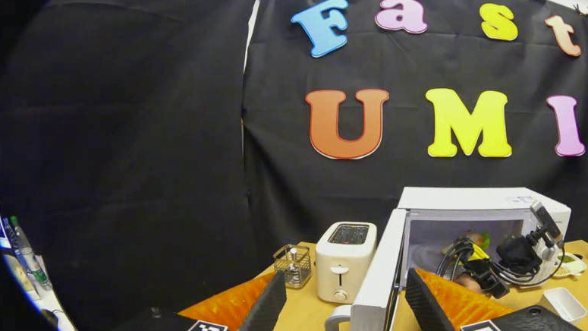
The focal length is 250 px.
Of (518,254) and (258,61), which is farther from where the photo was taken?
(258,61)

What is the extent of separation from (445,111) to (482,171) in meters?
0.306

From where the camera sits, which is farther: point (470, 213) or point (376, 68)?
point (376, 68)

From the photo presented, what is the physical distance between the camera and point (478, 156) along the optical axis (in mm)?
719

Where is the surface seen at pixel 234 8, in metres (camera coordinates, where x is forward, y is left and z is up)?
(0.891, 0.333, 0.812)

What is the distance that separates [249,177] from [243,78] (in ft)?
1.629

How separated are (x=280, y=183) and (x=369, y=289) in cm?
81.4

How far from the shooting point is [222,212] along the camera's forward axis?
3.046ft

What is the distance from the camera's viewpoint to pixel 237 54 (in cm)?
95.3

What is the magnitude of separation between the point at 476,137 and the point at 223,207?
1.037 m

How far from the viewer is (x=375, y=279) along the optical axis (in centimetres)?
20.7

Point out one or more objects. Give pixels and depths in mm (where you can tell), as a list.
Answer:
- microwave door [374, 303]: 167 mm
- small white dish [564, 304]
- small wire basket [294, 265]
- open oven [484, 212]: 375 mm

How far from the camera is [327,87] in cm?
92.8

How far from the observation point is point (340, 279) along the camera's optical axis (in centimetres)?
46.1

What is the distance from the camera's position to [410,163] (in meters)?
0.827

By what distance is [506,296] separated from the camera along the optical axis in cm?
32.2

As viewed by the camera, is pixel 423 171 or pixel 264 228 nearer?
pixel 423 171

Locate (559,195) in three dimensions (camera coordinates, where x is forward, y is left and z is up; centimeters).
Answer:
(53.0, -106.3, -14.2)
